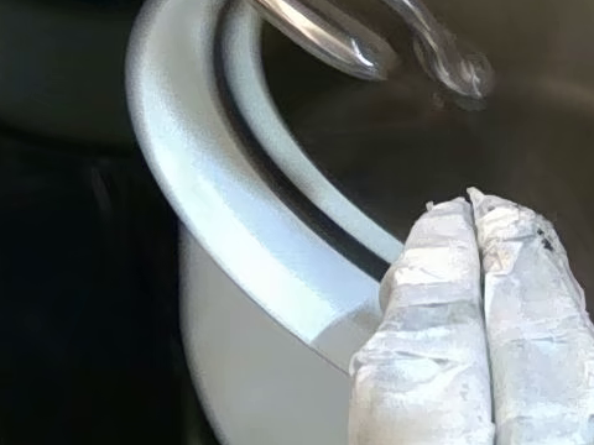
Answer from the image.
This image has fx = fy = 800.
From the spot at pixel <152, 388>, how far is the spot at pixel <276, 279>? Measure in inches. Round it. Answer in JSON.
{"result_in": 6}
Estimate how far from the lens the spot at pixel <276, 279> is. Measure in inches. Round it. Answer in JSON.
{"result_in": 7}
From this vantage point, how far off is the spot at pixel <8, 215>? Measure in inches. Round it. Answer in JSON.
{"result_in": 14}
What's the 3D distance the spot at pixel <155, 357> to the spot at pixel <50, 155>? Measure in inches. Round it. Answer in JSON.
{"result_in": 6}
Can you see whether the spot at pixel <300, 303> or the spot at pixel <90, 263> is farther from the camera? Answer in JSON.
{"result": "spot at pixel <90, 263>"}
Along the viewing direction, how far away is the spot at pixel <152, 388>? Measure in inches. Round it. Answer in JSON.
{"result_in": 12}
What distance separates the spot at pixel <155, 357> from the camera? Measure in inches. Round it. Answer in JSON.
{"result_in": 12}
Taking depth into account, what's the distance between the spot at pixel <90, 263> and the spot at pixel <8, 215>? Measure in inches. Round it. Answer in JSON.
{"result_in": 2}
